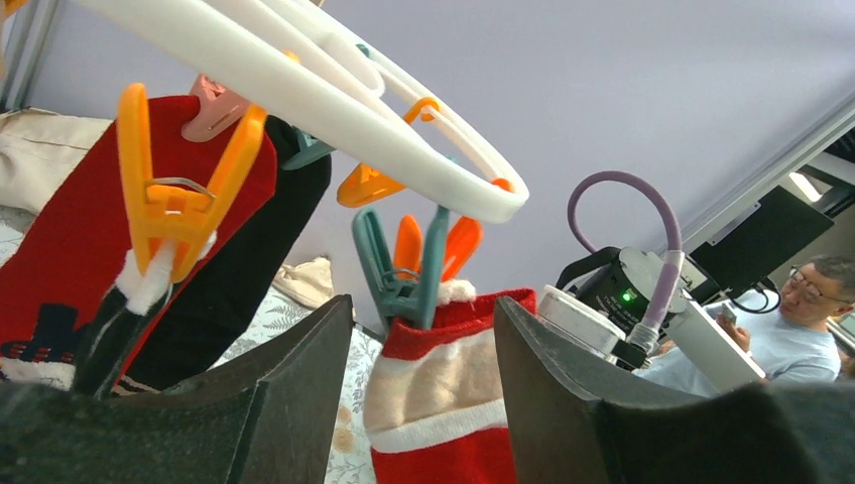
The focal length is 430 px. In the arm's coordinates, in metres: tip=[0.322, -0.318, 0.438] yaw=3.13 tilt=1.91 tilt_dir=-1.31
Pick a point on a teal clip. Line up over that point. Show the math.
Teal clip: pixel (404, 296)
Going straight down, the gripper lands at: (423, 300)
Error right in the picture ≈ -0.003 m
Error up in the picture ≈ 0.007 m
Picture right, in the arm's axes = (cos(yaw), sin(yaw)) = (cos(3.13), sin(3.13)) = (-1.000, 0.012)
Picture up, in the arm's axes = (-sin(yaw), cos(yaw)) = (-0.012, -1.000)
Move = error right × picture right + error up × picture up = -0.003 × (-1.000, 0.012) + 0.007 × (-0.012, -1.000) = (0.003, -0.007) m
Goal = tip + move = (0.322, -0.318) + (0.003, -0.007) = (0.325, -0.325) m
Distance to move = √(0.003² + (-0.007)²) = 0.008 m
Lined up before moving (within 0.02 m)? 0.008 < 0.02, so yes
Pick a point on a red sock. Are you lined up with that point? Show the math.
Red sock: pixel (450, 363)
Going straight down, the gripper lands at: (423, 300)
Error right in the picture ≈ 0.031 m
Error up in the picture ≈ 0.011 m (measured parallel to the ground, though from here the point appears below the landing spot)
Picture right, in the arm's axes = (cos(yaw), sin(yaw)) = (cos(3.13), sin(3.13)) = (-1.000, 0.012)
Picture up, in the arm's axes = (-sin(yaw), cos(yaw)) = (-0.012, -1.000)
Move = error right × picture right + error up × picture up = 0.031 × (-1.000, 0.012) + 0.011 × (-0.012, -1.000) = (-0.031, -0.011) m
Goal = tip + move = (0.322, -0.318) + (-0.031, -0.011) = (0.291, -0.329) m
Distance to move = √((-0.031)² + (-0.011)²) = 0.033 m
Lined up (within 0.02 m)? 0.033 ≥ 0.02, so no
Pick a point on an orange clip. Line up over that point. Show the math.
Orange clip: pixel (176, 214)
Going straight down, the gripper lands at: (423, 300)
Error right in the picture ≈ -0.073 m
Error up in the picture ≈ -0.031 m (measured parallel to the ground, though from here the point appears above the landing spot)
Picture right, in the arm's axes = (cos(yaw), sin(yaw)) = (cos(3.13), sin(3.13)) = (-1.000, 0.012)
Picture up, in the arm's axes = (-sin(yaw), cos(yaw)) = (-0.012, -1.000)
Move = error right × picture right + error up × picture up = -0.073 × (-1.000, 0.012) + (-0.031) × (-0.012, -1.000) = (0.073, 0.030) m
Goal = tip + move = (0.322, -0.318) + (0.073, 0.030) = (0.395, -0.288) m
Distance to move = √(0.073² + 0.030²) = 0.079 m
Lined up before moving (within 0.02 m)? 0.079 ≥ 0.02, so no
